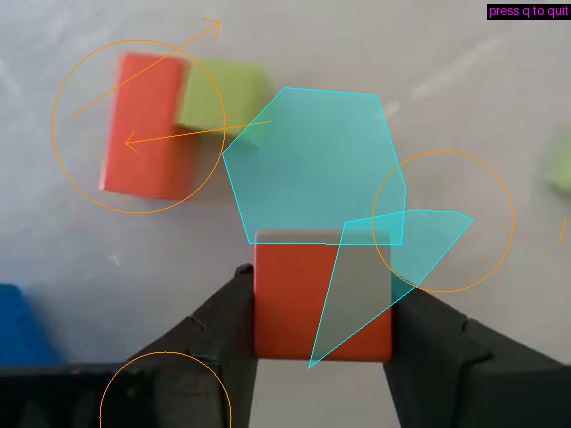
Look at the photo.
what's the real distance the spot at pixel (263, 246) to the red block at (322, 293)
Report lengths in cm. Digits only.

1.7

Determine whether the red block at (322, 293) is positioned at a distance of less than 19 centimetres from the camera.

Yes.

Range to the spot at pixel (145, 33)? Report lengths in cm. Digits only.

19.4

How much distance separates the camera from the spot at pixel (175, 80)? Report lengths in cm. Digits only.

16.0

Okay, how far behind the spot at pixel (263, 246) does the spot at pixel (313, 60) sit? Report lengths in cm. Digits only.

9.9

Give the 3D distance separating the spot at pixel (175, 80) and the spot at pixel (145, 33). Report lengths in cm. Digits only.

5.4

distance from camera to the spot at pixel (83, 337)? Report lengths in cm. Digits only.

19.8

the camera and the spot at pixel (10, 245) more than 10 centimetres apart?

Yes.

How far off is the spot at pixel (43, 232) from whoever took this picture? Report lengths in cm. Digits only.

19.9

